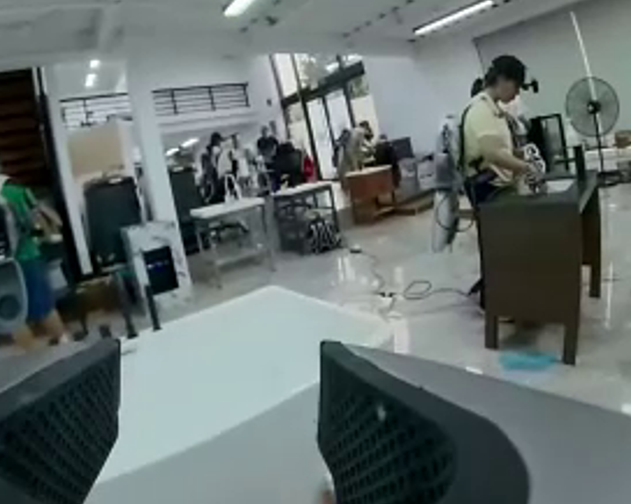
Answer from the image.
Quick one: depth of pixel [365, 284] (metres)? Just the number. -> 3.21
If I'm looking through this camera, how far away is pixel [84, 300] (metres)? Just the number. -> 3.01
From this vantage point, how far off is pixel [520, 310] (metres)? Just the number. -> 1.75
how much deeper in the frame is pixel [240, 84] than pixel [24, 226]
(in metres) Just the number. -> 3.49
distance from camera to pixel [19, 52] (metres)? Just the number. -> 2.20
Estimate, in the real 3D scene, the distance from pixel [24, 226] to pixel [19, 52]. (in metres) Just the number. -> 2.04
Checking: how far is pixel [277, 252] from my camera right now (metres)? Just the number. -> 4.74
